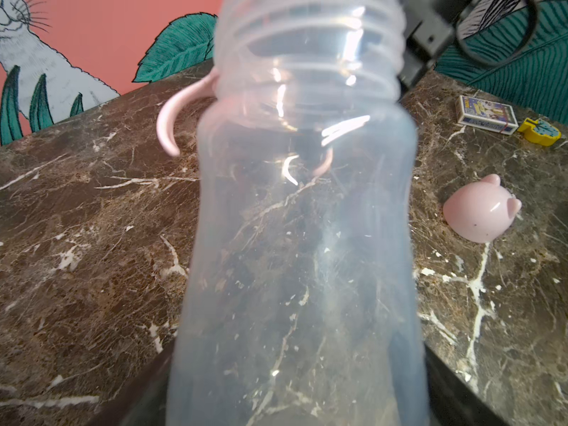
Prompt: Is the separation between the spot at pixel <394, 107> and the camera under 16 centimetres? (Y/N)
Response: Y

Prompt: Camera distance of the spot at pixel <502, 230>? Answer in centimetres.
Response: 27.7 centimetres

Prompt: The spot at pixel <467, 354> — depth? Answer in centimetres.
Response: 22.9 centimetres

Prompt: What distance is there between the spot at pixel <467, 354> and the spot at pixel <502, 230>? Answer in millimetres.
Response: 144 millimetres

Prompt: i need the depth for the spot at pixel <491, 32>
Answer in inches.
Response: 18.9 inches

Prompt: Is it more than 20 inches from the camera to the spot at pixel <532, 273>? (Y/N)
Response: N

